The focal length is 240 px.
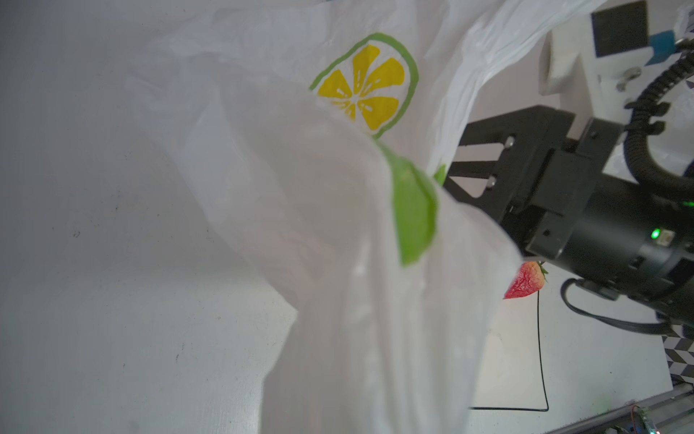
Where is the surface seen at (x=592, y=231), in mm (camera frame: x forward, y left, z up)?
(126, -121, -2)

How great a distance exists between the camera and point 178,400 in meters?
0.22

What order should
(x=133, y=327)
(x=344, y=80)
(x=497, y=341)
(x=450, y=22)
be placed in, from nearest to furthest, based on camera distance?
1. (x=450, y=22)
2. (x=344, y=80)
3. (x=133, y=327)
4. (x=497, y=341)

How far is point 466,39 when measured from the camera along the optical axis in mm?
111

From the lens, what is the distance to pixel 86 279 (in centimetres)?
21.3

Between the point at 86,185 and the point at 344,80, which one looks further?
the point at 86,185

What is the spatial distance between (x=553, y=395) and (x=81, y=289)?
60.2 centimetres

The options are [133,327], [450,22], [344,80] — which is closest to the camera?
[450,22]

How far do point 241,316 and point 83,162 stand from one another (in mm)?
200

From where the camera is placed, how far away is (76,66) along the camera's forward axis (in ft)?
0.79

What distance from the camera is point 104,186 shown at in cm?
23.0

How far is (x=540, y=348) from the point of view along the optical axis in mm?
388

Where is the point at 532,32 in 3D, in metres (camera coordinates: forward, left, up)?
(0.120, -0.086, 0.089)

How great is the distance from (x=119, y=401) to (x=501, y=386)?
43.7 centimetres

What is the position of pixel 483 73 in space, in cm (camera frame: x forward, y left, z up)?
(11.6, -5.9, 6.8)

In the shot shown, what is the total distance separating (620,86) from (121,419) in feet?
1.37

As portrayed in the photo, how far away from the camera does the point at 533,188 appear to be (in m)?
0.12

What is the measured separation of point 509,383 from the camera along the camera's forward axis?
0.35 meters

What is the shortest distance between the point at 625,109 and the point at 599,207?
0.06 metres

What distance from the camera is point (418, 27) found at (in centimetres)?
12.4

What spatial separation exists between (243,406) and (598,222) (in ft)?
1.02

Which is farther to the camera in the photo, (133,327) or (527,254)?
(133,327)

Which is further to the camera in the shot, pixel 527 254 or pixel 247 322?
pixel 247 322
